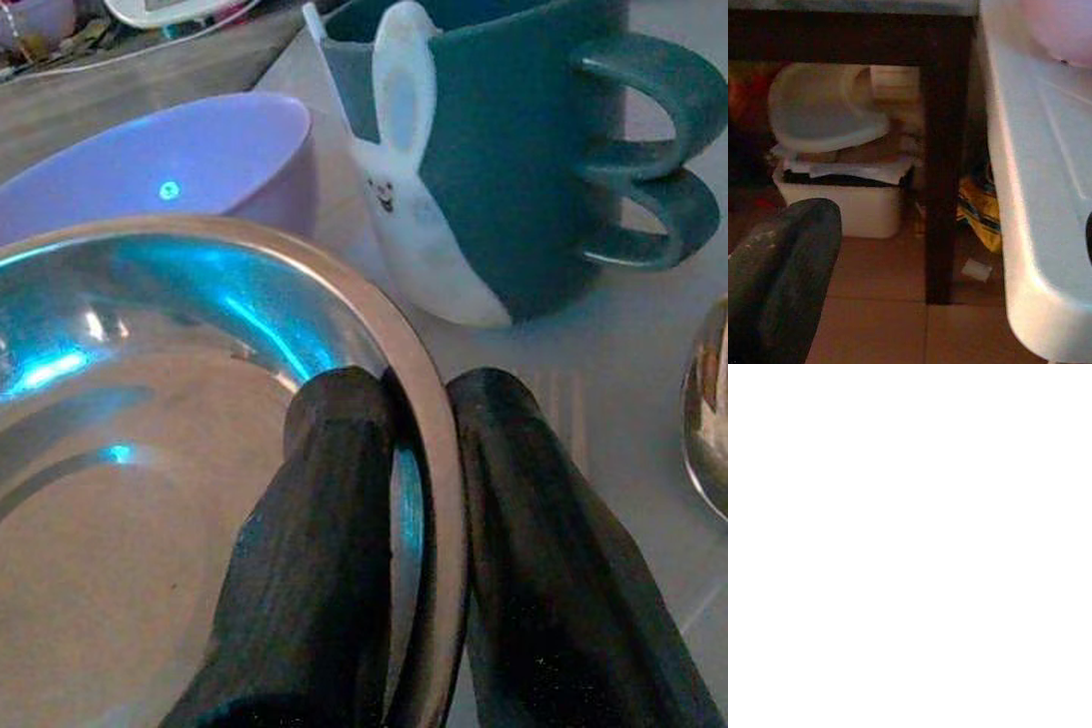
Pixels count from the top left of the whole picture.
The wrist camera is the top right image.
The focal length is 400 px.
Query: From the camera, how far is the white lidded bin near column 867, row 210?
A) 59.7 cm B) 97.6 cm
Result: B
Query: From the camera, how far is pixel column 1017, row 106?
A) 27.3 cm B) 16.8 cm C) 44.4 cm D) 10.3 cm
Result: A
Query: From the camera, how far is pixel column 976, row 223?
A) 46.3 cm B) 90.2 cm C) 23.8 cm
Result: B
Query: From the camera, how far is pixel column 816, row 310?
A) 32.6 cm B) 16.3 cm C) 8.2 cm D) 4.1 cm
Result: C
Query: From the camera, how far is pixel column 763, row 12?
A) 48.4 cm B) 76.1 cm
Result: A
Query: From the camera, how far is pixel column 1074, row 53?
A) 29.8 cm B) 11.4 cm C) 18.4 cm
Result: A
